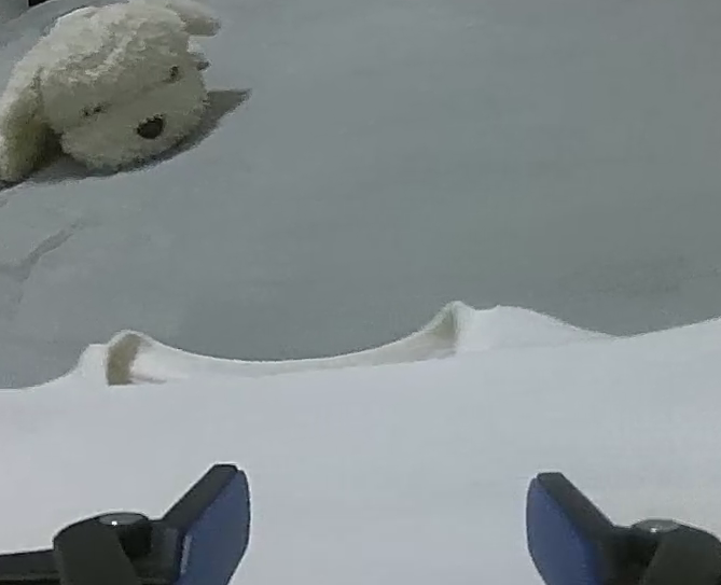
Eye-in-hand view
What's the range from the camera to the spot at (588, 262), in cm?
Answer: Around 31.3cm.
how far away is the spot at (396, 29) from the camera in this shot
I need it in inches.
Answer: Approximately 28.7in.
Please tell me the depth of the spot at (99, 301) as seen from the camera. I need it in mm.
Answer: It's about 385mm away.
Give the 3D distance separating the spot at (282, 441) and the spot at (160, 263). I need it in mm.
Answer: About 192mm, straight-line.
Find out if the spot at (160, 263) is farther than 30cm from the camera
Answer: Yes.
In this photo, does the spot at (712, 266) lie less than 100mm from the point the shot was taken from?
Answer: No.
